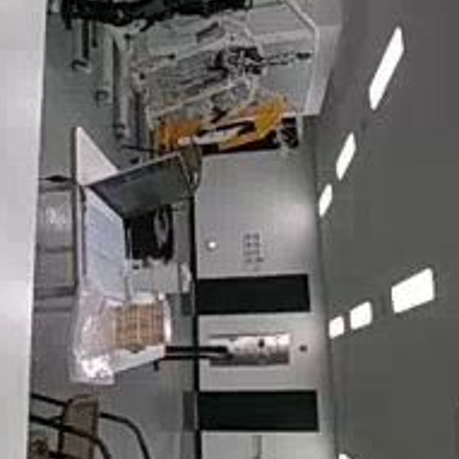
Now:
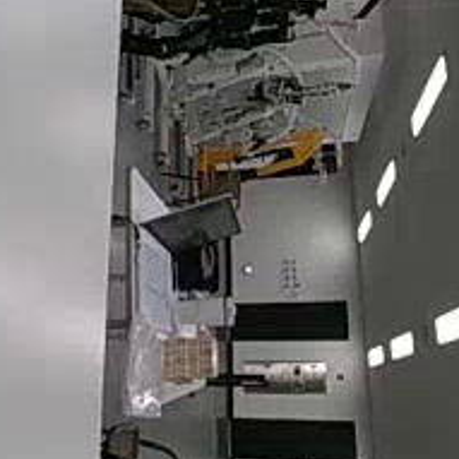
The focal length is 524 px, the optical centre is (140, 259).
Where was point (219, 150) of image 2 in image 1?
[181, 123]
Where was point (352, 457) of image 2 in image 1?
[314, 425]
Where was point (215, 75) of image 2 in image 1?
[176, 46]
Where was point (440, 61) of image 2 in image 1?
[397, 32]
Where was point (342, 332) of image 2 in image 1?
[303, 304]
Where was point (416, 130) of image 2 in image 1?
[375, 103]
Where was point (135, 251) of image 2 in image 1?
[81, 214]
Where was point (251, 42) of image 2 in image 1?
[209, 8]
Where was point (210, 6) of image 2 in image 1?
out of view
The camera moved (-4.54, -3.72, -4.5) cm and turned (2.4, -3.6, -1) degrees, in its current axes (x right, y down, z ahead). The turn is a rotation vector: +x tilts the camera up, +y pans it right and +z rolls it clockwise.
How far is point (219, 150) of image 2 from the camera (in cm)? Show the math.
Match in image 1: (181, 123)
Lens distortion: small
Corrected for the turn = (181, 123) rotated by (-2.4, 3.6, 1) degrees = (216, 146)
Parallax in y = 146 - 150 = -4 px, too small to triangulate
Depth by eye ~ 690.0 cm
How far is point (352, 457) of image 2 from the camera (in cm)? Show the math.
Match in image 1: (314, 425)
Lens distortion: small
Corrected for the turn = (314, 425) rotated by (-2.4, 3.6, 1) degrees = (351, 457)
Parallax in x = 351 - 352 = -1 px, too small to triangulate
Depth by eye ~ 870.9 cm
